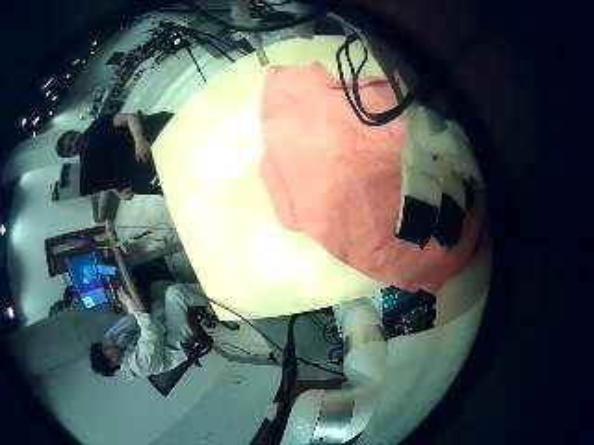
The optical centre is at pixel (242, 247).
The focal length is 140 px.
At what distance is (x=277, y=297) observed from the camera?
13.41 inches

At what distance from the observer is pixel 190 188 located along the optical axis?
391 mm

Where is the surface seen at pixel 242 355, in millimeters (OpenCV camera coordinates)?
(-6, 1471, 1577)

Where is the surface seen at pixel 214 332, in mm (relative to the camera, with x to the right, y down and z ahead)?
(-387, 1183, 1690)

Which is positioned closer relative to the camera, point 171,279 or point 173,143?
point 173,143

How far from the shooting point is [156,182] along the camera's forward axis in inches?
44.13

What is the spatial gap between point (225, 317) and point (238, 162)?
0.48m

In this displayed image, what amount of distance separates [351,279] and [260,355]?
1.75 metres

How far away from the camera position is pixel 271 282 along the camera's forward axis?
339 mm

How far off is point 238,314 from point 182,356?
95.9cm

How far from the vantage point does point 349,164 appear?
0.623 feet

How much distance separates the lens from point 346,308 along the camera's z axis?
0.27 m

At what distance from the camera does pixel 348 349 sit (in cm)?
17.1

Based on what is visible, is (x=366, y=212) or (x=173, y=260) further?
(x=173, y=260)

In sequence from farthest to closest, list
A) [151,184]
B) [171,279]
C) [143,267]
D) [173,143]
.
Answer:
[171,279] → [143,267] → [151,184] → [173,143]

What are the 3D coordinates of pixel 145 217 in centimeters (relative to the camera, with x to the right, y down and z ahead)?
(-160.7, -48.0, 198.6)

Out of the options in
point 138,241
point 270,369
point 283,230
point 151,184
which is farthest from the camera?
point 138,241

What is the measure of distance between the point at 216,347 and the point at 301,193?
2.29 meters

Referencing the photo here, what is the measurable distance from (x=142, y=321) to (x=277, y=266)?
3.157 feet

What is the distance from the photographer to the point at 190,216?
416mm

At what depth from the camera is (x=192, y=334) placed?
98.0cm

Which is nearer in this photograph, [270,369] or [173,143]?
[173,143]

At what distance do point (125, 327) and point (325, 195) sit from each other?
4.818ft
